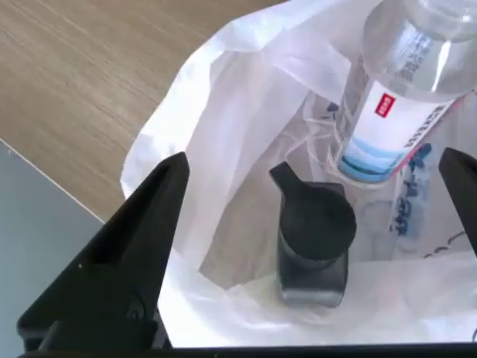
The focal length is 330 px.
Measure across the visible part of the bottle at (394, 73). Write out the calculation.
Physical size ≈ 4.7 cm
Endpoints: (358, 58), (454, 99)
Size in the image = sqrt((454 - 358)^2 + (99 - 58)^2) = 104 px
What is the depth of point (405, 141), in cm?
17.9
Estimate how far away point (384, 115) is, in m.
0.16
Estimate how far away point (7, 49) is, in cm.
35.0
